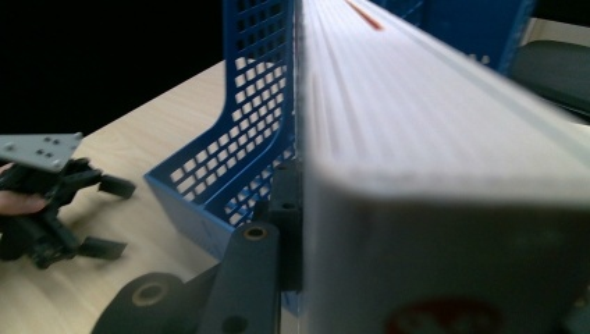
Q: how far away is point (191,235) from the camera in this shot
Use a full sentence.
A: In this image, the depth of point (191,235) is roughly 31.9 centimetres.
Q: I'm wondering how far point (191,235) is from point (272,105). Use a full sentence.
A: The estimated distance from point (191,235) to point (272,105) is 19.8 centimetres.
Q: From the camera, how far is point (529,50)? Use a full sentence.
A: Point (529,50) sits 100.1 centimetres from the camera.
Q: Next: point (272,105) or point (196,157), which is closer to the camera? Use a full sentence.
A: Between point (272,105) and point (196,157), the one that comes first in depth is point (196,157).
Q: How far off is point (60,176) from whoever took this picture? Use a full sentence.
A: Seen from the camera, point (60,176) lies at a depth of 33.2 centimetres.
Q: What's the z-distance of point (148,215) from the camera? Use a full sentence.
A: The distance between the lens and point (148,215) is 37.9 centimetres.
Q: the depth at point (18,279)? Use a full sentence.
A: The distance from the camera to point (18,279) is 32.8 centimetres.
